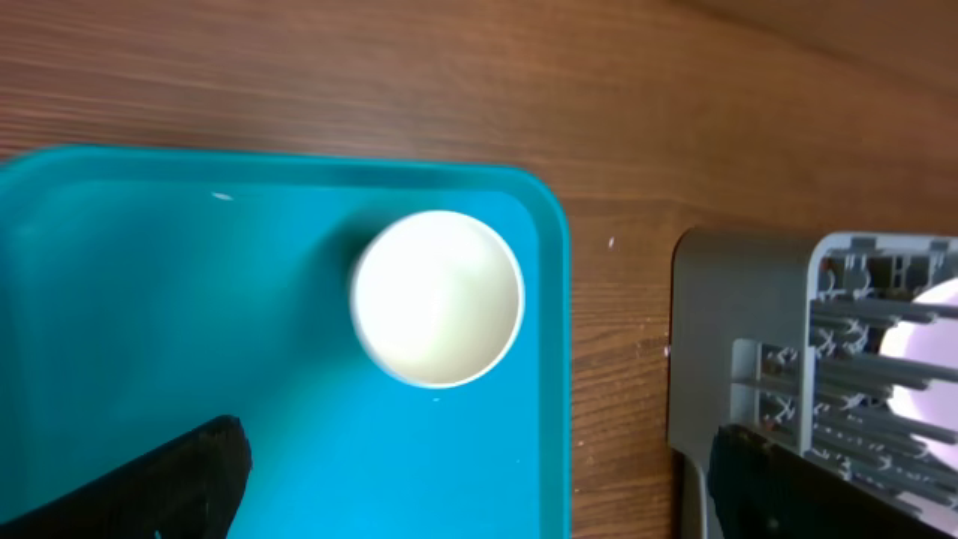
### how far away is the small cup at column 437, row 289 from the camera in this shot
Its depth is about 210 mm.

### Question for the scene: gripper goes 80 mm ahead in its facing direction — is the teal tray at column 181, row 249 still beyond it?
yes

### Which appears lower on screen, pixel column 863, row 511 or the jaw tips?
In the frame, pixel column 863, row 511 appears lower than the jaw tips.

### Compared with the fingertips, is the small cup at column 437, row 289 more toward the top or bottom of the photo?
The small cup at column 437, row 289 is closer to the top edge than the fingertips.

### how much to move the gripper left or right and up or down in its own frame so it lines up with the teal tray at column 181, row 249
In gripper coordinates, pointing the fingers straight at the teal tray at column 181, row 249 calls for a shift of 148 mm to the left and 24 mm down.

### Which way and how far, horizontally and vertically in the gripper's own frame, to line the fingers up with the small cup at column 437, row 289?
Move 18 mm to the left and 27 mm down.

